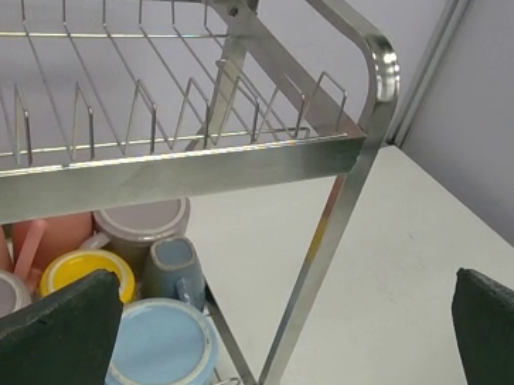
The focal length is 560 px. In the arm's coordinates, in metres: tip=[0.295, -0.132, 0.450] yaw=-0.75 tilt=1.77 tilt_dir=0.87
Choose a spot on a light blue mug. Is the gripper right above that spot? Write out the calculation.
Light blue mug: pixel (166, 348)
Spot straight below the gripper: below the image
Gap right in the image: about -0.038 m
Gap up in the image: about 0.190 m
Image right, in the arm's axes = (cos(yaw), sin(yaw)) = (cos(-0.75), sin(-0.75)) = (0.732, -0.682)
Image up, in the arm's axes = (-sin(yaw), cos(yaw)) = (0.682, 0.732)
Move = gap right * image right + gap up * image up = -0.038 * (0.732, -0.682) + 0.190 * (0.682, 0.732) = (0.102, 0.165) m
New position = tip + move = (0.295, -0.132) + (0.102, 0.165) = (0.397, 0.033) m
Length of the move = sqrt(0.102^2 + 0.165^2) = 0.194 m
Lined up (within 0.02 m)? 0.194 >= 0.02, so no
